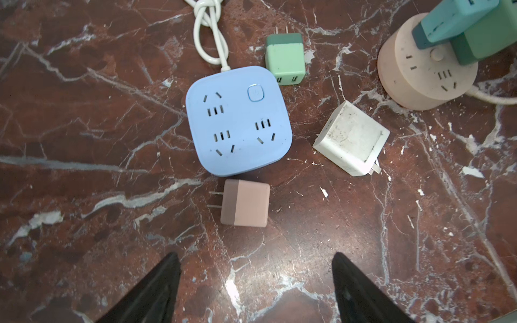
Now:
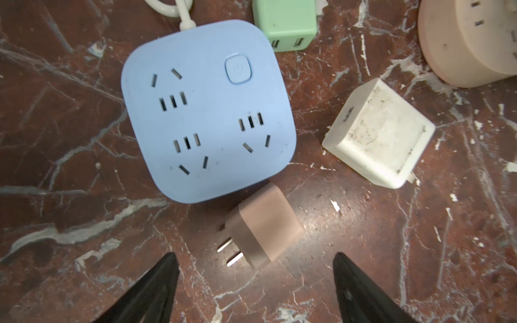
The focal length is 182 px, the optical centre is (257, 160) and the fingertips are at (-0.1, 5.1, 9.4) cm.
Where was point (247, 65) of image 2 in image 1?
[261, 91]
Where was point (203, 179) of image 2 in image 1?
[230, 159]
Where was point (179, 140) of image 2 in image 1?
[217, 133]
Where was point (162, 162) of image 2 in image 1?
[205, 147]
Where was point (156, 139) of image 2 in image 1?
[203, 132]
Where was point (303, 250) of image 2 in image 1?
[300, 226]
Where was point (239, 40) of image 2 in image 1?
[257, 77]
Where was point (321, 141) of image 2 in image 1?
[312, 144]
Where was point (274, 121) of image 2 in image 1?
[277, 124]
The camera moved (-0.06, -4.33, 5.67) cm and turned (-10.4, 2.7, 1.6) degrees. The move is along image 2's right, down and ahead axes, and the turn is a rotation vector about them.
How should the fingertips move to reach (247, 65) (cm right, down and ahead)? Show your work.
Same point in image 1: (261, 91)
Lens distortion: small, but non-square pixels can throw off triangulation
Depth by eye ~ 11.5 cm
Right of the camera ~ -0.7 cm
Down from the camera ~ -5.7 cm
From the fingertips = (right, down, depth) - fingertips = (-0.7, -5.7, 11.5) - (-0.1, 5.1, 9.4) = (-0.6, -10.8, 2.1) cm
Between the fingers? no
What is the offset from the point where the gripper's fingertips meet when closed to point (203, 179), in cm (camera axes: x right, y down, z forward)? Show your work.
Same point in image 1: (230, 159)
Lens distortion: small
Corrected for the turn = (230, 159) rotated by (10.4, -2.7, -1.6) degrees = (220, 126)
Shift in y = 126 - 179 = -53 px
Pixels from centre = 126 - 160 = -34 px
Depth = (focal length * move down - pixels from centre * move ahead) / shift = (182 * (-4.33) - (-34) * 5.67) / (-53) = (-788.06 - (-192.78)) / (-53) = -595.28 / (-53) = 11.2 cm
Right of the camera = (x - centre x) * depth / focal length = (203 - 257) * 11.2 / 182 = -3.3 cm
Down from the camera = (y - centre y) * depth / focal length = (179 - 160) * 11.2 / 182 = 1.2 cm
From the fingertips = (right, down, depth) - fingertips = (-3.3, 1.2, 11.2) - (-0.1, 5.1, 9.4) = (-3.2, -3.9, 1.8) cm
Between the fingers? no
